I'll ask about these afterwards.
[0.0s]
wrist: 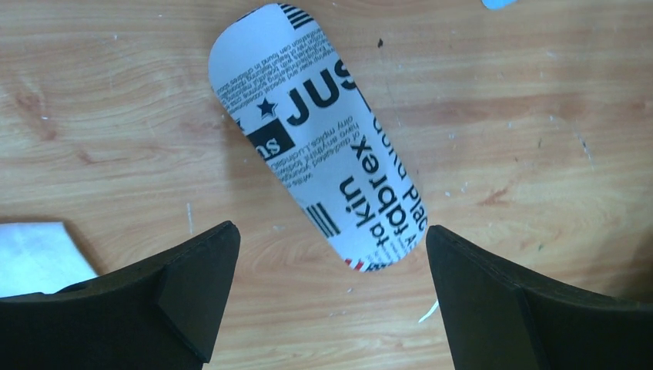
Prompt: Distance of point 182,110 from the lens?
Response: Roughly 0.184 metres

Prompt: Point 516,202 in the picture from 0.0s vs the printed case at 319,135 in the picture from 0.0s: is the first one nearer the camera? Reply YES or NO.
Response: NO

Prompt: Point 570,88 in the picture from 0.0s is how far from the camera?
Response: Roughly 0.210 metres

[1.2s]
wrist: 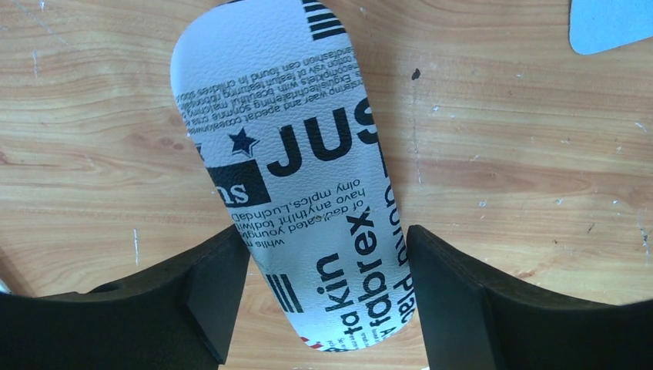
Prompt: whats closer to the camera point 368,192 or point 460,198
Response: Point 368,192

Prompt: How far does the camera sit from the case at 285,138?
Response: Roughly 0.105 metres

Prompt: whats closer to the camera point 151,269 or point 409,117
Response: Point 151,269

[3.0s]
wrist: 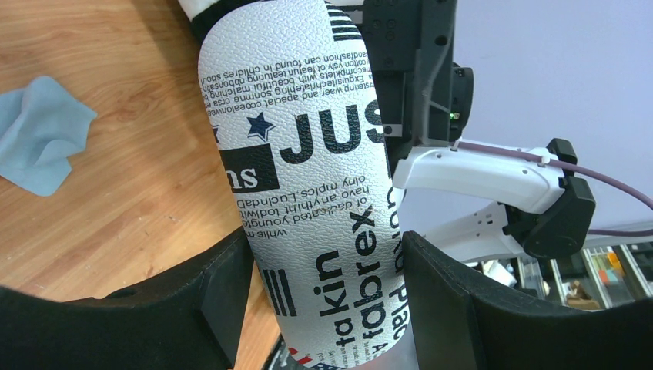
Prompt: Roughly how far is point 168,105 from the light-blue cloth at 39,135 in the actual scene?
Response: Roughly 0.155 metres

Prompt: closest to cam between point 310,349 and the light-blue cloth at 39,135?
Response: Point 310,349

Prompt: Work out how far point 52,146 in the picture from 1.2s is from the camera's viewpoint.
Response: Roughly 0.139 metres

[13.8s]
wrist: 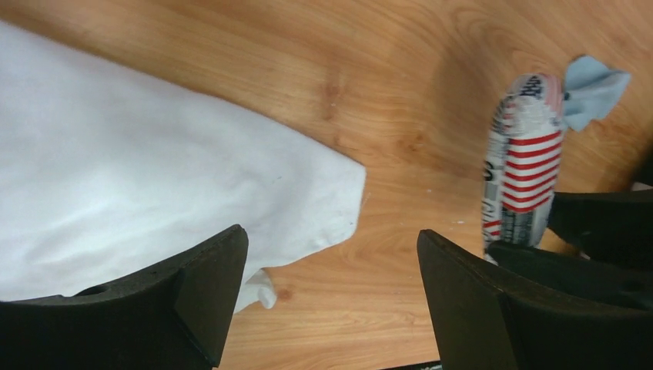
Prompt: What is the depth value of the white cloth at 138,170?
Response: Roughly 0.170 metres

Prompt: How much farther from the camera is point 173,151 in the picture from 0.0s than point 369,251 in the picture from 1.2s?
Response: 0.064 metres

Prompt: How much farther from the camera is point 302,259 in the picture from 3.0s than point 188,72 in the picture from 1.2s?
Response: 0.023 metres

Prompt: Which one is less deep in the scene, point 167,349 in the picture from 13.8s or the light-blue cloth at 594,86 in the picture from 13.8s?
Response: Point 167,349 in the picture from 13.8s

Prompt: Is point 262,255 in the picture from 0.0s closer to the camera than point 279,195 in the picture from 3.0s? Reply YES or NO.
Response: NO

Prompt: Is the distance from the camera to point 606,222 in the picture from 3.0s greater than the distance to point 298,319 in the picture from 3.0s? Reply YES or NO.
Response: YES

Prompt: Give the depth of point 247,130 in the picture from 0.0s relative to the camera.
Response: Roughly 0.159 metres

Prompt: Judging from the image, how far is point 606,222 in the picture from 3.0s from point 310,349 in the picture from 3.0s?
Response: Roughly 0.833 metres

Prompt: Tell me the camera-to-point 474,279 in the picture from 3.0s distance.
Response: Roughly 0.085 metres

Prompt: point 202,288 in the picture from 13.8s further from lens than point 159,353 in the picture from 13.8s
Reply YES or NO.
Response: YES

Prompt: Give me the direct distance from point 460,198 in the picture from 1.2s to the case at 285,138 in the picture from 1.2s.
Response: Roughly 0.097 metres

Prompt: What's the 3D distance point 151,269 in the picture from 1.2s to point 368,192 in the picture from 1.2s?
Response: Roughly 0.072 metres

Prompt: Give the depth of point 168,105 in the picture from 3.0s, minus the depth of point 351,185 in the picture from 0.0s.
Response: 0.252 metres

